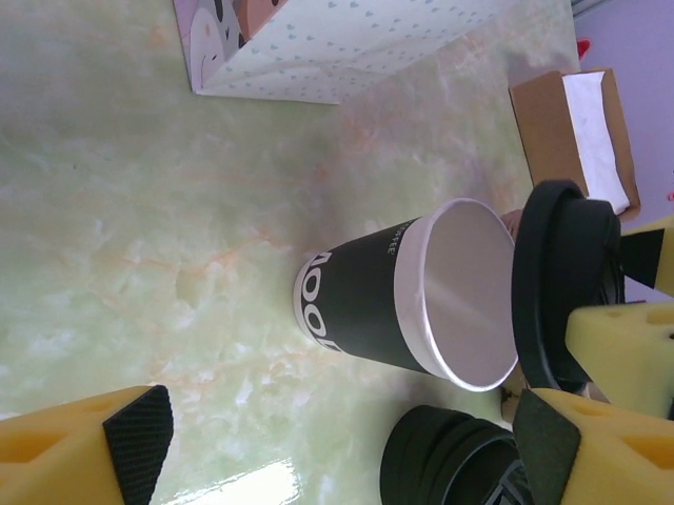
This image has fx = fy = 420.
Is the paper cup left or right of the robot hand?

Right

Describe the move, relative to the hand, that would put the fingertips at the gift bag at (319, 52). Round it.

Left by 1 cm, up by 6 cm, forward by 15 cm

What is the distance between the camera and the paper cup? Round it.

Approximately 17 cm

